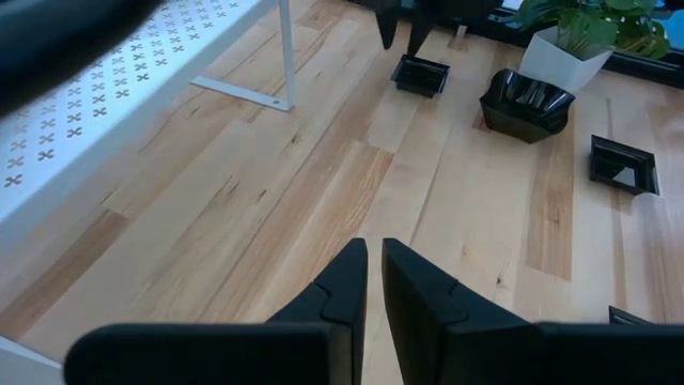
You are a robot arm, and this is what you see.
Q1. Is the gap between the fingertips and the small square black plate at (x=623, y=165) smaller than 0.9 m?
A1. yes

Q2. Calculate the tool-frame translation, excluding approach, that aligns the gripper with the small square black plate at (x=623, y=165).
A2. right: 0.282 m; down: 0.037 m

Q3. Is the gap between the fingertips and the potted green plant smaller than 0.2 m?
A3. no

